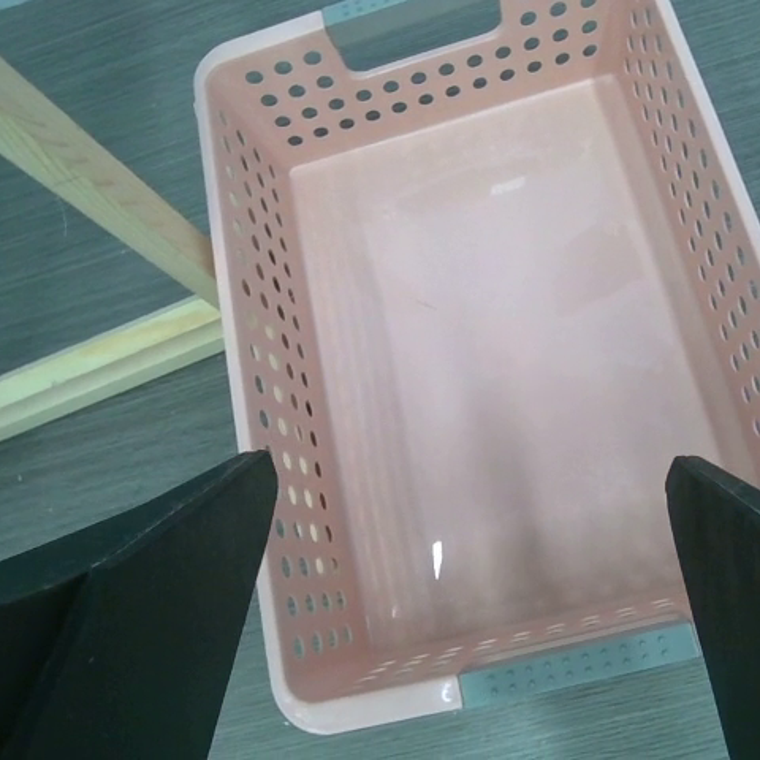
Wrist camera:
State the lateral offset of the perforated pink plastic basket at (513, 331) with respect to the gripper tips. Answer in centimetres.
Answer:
right by 2.1
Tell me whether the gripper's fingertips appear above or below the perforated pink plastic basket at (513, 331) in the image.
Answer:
below
